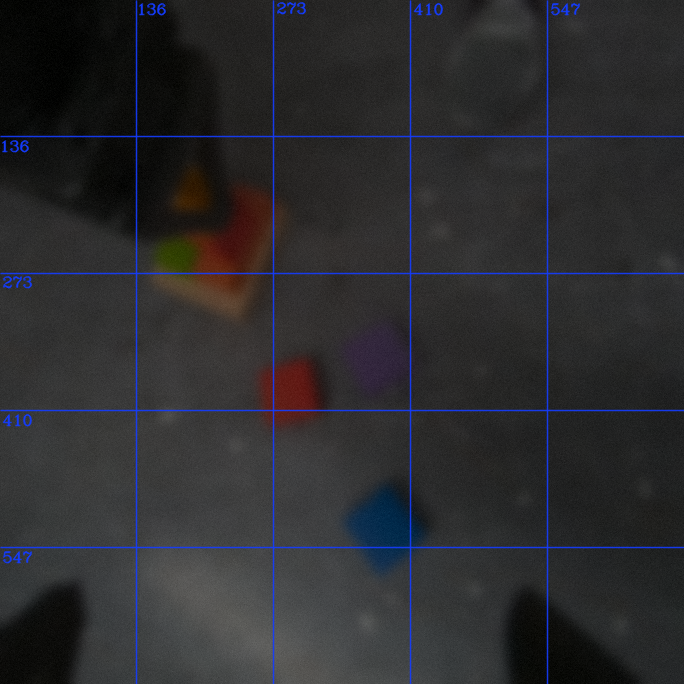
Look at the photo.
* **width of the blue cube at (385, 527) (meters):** 0.03
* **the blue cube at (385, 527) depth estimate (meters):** 0.21
